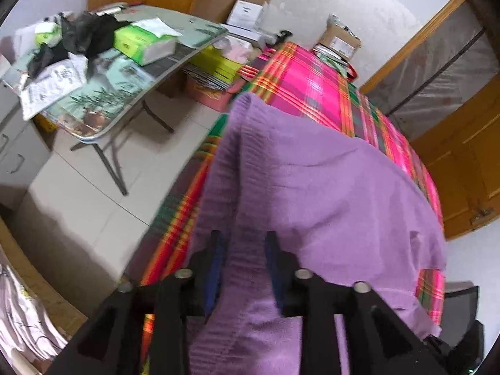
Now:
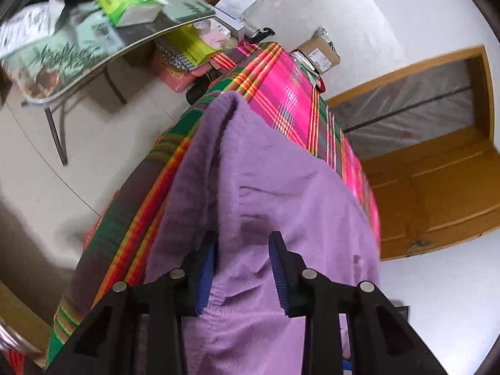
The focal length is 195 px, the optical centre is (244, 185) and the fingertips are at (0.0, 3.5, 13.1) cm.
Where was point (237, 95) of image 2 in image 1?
[251, 93]
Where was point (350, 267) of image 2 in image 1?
[406, 242]
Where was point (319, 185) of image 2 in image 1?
[360, 163]
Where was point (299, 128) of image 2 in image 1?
[329, 113]
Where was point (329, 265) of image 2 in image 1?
[382, 241]
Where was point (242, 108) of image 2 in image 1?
[256, 101]
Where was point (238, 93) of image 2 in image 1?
[254, 93]
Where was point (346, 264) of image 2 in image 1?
[402, 240]
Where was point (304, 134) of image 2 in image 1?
[336, 118]
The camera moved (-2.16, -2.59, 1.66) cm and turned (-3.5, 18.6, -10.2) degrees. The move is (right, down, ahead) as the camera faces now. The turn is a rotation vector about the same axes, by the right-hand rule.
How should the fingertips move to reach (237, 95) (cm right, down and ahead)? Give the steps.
Same point in image 1: (251, 93)
Lens distortion: too large to triangulate
Depth ≈ 14.7 cm
Right of the camera ≈ -0.5 cm
Down from the camera ≈ -7.3 cm
From the fingertips = (right, down, depth) - fingertips = (-0.5, -7.3, 14.7) - (0.0, 3.5, 13.1) = (-0.5, -10.8, 1.6) cm
Between the fingers? no
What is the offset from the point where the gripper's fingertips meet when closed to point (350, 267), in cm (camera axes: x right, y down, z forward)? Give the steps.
Same point in image 1: (406, 242)
Lens distortion: too large to triangulate
Depth ≈ 25.5 cm
Right of the camera ≈ 16.6 cm
Down from the camera ≈ 12.9 cm
From the fingertips = (right, down, depth) - fingertips = (16.6, 12.9, 25.5) - (0.0, 3.5, 13.1) = (16.6, 9.4, 12.4) cm
Between the fingers? no
